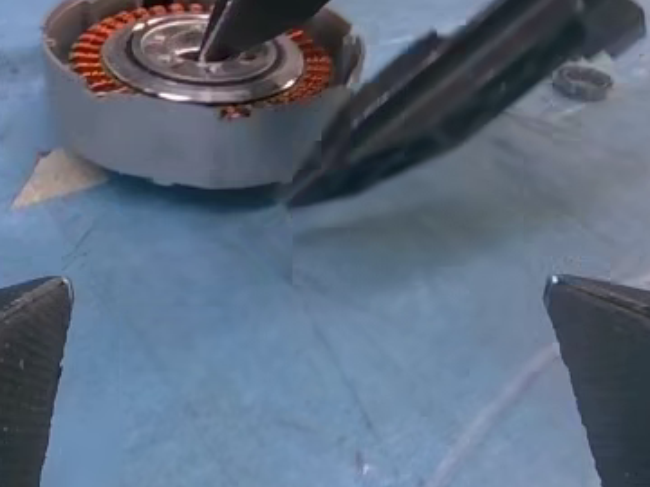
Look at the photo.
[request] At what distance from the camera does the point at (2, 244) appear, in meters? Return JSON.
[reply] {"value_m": 0.171}
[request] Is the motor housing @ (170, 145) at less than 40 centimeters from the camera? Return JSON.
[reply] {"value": true}
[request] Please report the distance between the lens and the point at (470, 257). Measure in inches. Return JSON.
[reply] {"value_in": 7.4}
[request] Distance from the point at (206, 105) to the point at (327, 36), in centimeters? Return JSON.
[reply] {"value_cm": 5.7}
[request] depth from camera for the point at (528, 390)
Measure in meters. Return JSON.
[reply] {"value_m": 0.153}
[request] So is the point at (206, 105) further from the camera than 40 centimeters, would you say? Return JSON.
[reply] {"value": false}
